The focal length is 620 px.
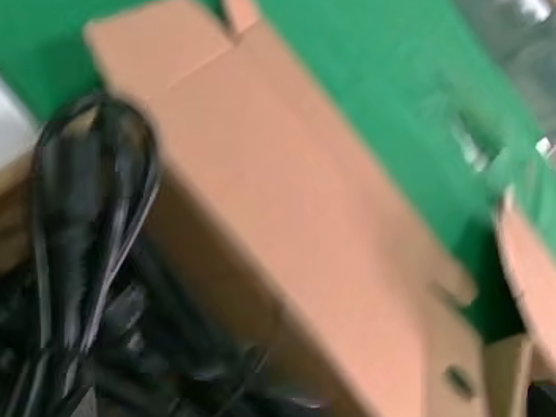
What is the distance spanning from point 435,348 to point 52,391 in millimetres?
279

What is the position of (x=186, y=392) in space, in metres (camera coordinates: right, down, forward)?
(-0.039, 0.078, 0.275)

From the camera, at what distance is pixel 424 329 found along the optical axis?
1.383 feet

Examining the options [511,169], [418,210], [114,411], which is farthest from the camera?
[511,169]

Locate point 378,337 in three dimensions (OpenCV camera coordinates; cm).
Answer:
(5.9, 7.4, 36.7)

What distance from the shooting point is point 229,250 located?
0.30m

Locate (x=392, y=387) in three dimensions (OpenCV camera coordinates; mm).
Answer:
(63, 98, 350)

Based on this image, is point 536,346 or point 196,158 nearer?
point 196,158

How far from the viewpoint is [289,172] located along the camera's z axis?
38.3 cm

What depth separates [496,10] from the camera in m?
3.37

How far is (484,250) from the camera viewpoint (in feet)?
1.88

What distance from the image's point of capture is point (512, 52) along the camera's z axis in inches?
130.15

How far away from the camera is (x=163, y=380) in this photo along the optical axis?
0.27 metres

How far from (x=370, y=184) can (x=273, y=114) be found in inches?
4.50

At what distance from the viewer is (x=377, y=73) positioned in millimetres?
562

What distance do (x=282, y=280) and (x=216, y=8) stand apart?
0.22 metres

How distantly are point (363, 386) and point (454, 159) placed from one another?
1.103 ft

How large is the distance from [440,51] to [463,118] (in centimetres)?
8.6

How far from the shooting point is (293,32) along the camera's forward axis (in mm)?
492

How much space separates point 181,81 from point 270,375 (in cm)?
16.0

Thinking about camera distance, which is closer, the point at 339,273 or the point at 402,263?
the point at 339,273

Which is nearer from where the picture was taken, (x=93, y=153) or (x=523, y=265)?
(x=93, y=153)

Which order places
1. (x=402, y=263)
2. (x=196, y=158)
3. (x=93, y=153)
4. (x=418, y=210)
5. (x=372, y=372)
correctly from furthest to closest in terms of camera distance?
(x=418, y=210) > (x=402, y=263) > (x=372, y=372) > (x=196, y=158) > (x=93, y=153)
